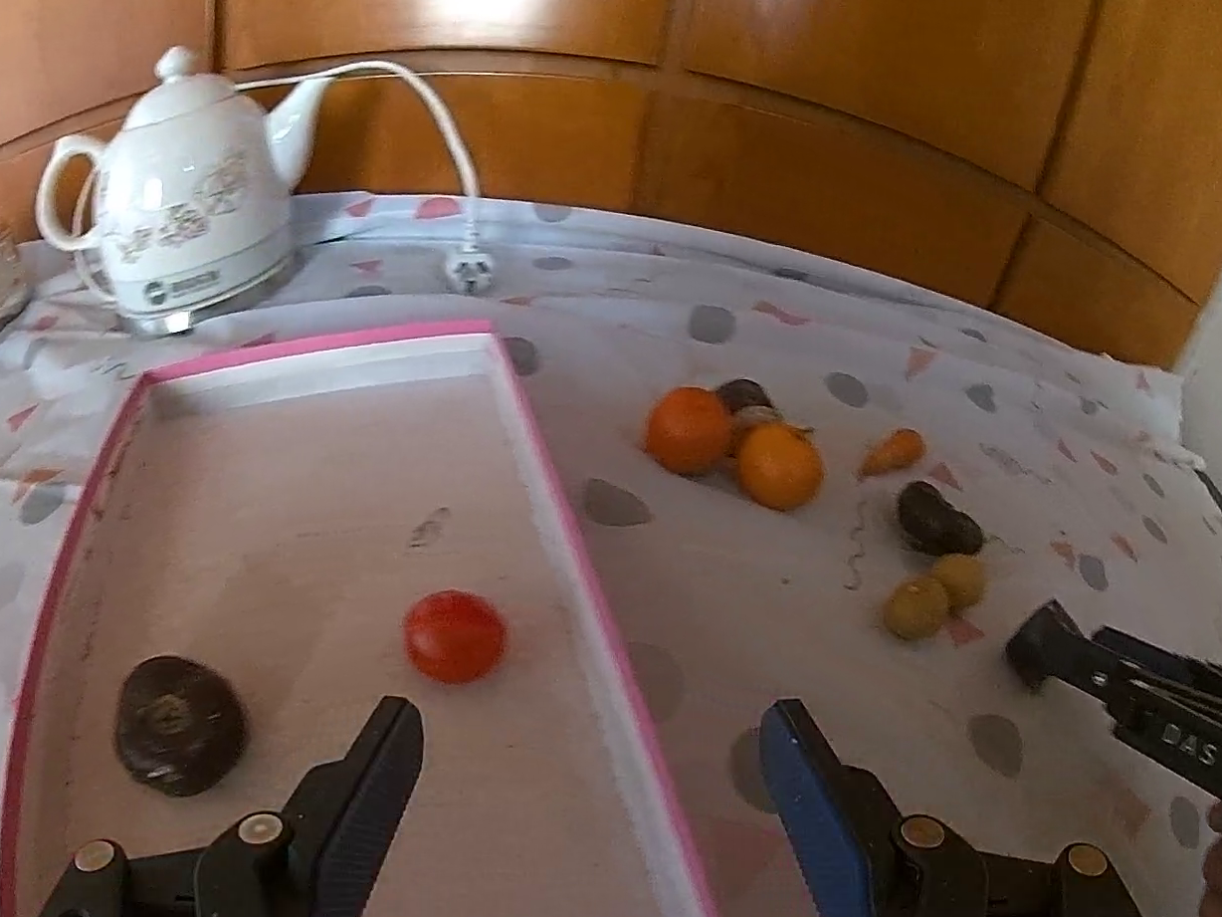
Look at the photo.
Does the right side of the frame lie nearer to the white kettle than the left side does?
(1) yes (2) no
(2) no
Suppose a calibration error shifted a marker from the red tomato near (456, 636) to the dark round fruit near (179, 738). In which direction is the shift, left or right?
(1) right (2) left
(2) left
A curtain is raised over the photo from its bottom edge. Which of the white kettle or the red tomato near (456, 636) gets covered first?
(1) the red tomato (2) the white kettle
(1) the red tomato
First claim: the white kettle is closer to the camera than the red tomato near (456, 636). Second claim: the red tomato near (456, 636) is closer to the camera than the white kettle. Which should be accepted, the first claim or the second claim?
(1) the first claim (2) the second claim
(2) the second claim
Towing the white kettle and the red tomato near (456, 636) away from the lens together, is the white kettle the trailing one?
(1) no (2) yes
(1) no
Using top-left origin pixel coordinates, which of the red tomato near (456, 636) or the white kettle has the maximum vertical coordinate?
(1) the red tomato (2) the white kettle
(1) the red tomato
